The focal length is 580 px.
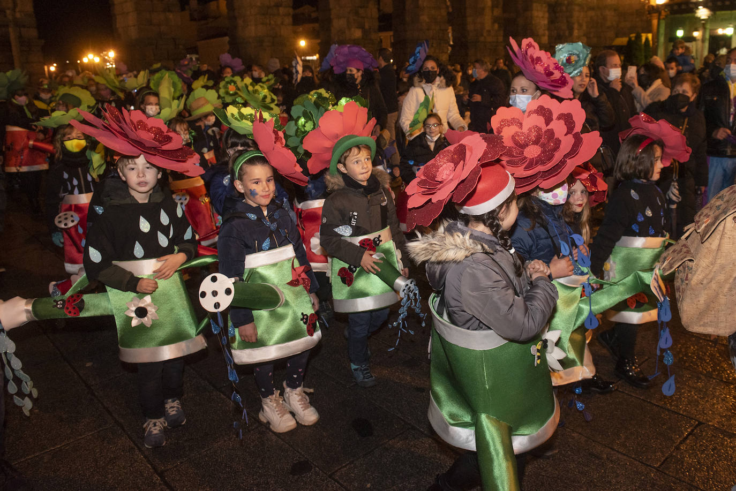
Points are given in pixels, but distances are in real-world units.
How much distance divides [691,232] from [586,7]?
97.4ft

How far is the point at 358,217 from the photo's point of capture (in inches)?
146

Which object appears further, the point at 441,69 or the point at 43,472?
the point at 441,69

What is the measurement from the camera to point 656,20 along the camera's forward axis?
87.4 ft

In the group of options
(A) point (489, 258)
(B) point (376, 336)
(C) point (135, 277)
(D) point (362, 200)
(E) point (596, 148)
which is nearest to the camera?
(A) point (489, 258)

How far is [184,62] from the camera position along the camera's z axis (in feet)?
31.9

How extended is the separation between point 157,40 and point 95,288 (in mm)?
11393

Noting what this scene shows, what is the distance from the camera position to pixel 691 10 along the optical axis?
954 inches

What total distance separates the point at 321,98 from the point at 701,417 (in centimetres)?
307

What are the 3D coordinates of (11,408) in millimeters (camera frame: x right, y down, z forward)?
(-2408, 1100, 3896)

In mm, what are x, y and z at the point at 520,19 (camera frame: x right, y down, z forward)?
(6470, -9597, 24484)

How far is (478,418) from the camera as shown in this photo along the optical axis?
7.47 ft

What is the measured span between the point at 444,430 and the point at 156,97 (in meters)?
4.58

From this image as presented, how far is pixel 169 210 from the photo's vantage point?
11.0ft

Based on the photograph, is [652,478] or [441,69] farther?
[441,69]

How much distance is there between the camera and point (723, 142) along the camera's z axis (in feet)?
20.8

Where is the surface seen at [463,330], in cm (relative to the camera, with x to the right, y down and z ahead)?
(37, 33, 223)

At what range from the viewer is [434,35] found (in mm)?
19062

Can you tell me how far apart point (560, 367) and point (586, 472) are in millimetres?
819

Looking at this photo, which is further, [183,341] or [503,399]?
[183,341]

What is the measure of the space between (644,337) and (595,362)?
26.1 inches

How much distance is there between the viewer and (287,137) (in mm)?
3822

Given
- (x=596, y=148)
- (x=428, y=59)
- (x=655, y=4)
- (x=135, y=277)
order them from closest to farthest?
1. (x=596, y=148)
2. (x=135, y=277)
3. (x=428, y=59)
4. (x=655, y=4)
